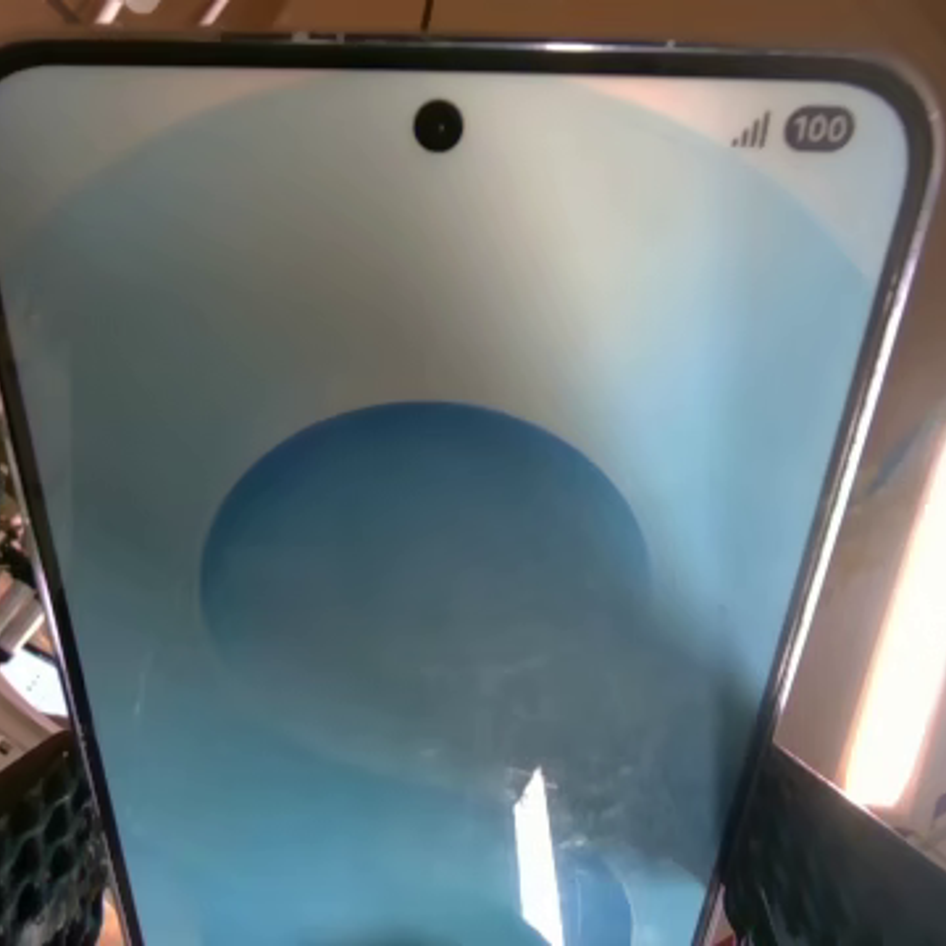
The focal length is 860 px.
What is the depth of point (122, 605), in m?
0.081
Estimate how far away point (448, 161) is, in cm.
6.4
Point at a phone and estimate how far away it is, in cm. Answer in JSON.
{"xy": [440, 300], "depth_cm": 6.9}
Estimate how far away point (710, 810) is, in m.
0.089
